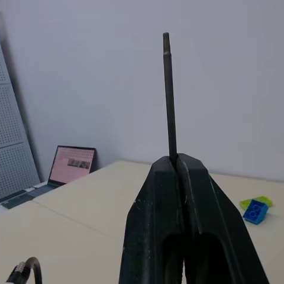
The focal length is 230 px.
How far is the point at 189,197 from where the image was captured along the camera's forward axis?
6.7 centimetres

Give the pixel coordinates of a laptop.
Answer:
[72,163]

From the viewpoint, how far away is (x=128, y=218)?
0.065 m

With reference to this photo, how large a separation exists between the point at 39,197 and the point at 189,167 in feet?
2.698

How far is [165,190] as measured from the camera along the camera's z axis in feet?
0.224

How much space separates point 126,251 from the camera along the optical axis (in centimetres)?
5.8

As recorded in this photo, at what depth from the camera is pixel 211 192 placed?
6.8cm

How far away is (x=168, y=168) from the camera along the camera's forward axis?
0.078 m

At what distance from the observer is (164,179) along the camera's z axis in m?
0.072

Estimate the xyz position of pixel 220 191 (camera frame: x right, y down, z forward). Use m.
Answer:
(0.023, 0.015, 0.069)

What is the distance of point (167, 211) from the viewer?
0.062m

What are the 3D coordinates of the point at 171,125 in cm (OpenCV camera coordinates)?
(1.2, -0.7, 10.0)
